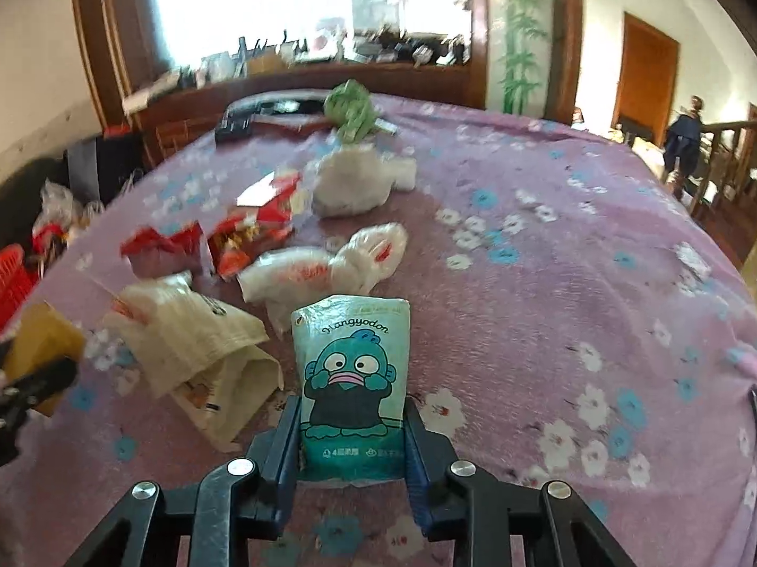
Prompt: Can the hand, opened 0.02 m, get around the teal cartoon tissue pack? Return a boolean.
Response: False

Prompt: Hey, which is nearer the camera, the teal cartoon tissue pack or the green cloth?
Response: The teal cartoon tissue pack

